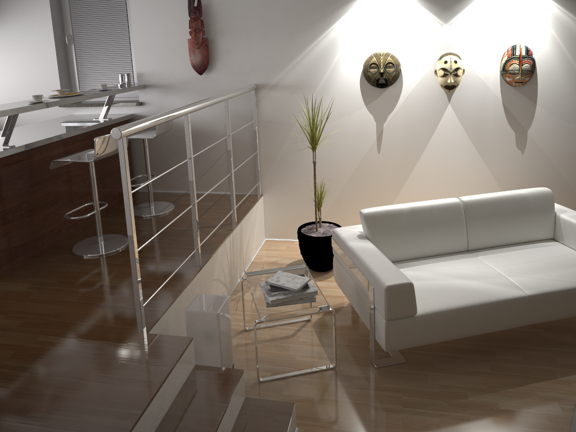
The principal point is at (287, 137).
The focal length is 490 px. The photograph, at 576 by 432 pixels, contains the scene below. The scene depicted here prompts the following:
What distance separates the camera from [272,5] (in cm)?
432

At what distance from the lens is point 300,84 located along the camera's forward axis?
4.40 metres

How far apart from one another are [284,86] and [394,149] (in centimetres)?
113

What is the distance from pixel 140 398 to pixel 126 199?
0.86 m

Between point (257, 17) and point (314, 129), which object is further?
point (257, 17)

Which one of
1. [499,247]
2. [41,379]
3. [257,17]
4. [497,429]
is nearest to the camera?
[41,379]

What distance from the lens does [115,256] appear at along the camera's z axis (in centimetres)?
341

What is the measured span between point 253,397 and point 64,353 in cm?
92

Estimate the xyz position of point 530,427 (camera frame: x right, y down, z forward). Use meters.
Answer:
(1.16, 1.39, 2.35)

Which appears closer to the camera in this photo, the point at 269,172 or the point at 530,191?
the point at 530,191

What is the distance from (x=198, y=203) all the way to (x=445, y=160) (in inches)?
87.5

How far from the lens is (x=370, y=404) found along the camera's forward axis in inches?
100

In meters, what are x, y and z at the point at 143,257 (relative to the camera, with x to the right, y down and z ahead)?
(-0.99, 0.82, 3.37)

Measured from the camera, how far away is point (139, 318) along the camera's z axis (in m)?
2.46

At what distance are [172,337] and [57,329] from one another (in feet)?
2.06

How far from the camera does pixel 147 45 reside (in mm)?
4627

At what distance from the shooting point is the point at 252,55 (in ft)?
14.6

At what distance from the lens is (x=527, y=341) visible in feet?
9.88

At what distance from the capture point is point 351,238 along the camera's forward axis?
3221 mm

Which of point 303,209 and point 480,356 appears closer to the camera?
point 480,356

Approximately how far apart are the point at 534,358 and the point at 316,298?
4.28 feet

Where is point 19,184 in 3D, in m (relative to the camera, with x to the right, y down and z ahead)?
(-1.83, 0.32, 3.36)

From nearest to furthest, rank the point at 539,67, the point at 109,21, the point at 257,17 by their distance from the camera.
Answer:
the point at 539,67 < the point at 257,17 < the point at 109,21
